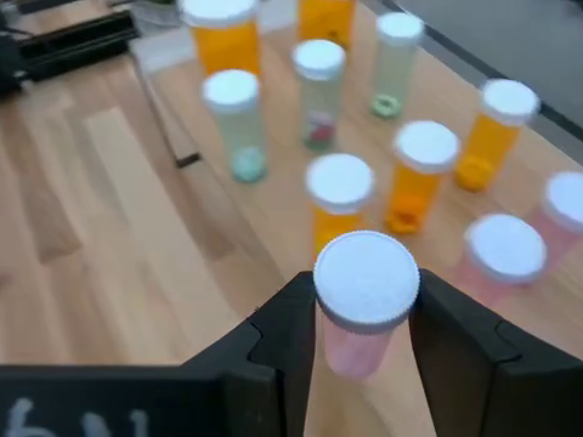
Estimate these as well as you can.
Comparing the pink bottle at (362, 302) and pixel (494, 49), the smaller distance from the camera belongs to the pink bottle at (362, 302).
